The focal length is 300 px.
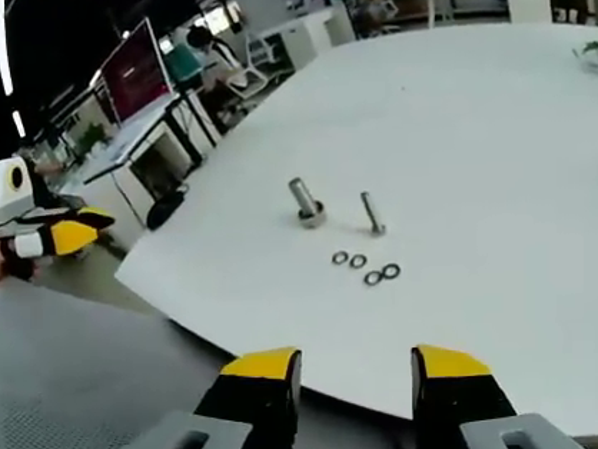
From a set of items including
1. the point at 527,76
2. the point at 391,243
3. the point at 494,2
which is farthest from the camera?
the point at 494,2

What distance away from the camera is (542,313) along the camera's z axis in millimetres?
189

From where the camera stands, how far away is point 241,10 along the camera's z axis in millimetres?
5019

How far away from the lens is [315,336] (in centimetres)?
28.7

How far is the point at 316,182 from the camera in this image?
1.540 ft

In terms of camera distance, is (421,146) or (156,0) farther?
(156,0)

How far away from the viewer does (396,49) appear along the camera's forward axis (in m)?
0.82

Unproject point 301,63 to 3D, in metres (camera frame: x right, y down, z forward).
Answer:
(-0.027, -1.960, 3.343)

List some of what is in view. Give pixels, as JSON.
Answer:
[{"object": "grey mesh chair", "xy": [77, 402]}]

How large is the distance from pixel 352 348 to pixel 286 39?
149.43 inches

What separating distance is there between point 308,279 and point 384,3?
16.643 ft

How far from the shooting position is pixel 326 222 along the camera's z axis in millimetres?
396

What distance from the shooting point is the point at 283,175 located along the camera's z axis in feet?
1.74

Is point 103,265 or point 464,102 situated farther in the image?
point 103,265

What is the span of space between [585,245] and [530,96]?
33.9 centimetres

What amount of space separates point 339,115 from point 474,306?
1.621 ft

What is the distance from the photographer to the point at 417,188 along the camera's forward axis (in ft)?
1.20

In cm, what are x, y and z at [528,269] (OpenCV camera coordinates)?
(21.2, 4.5, 22.2)
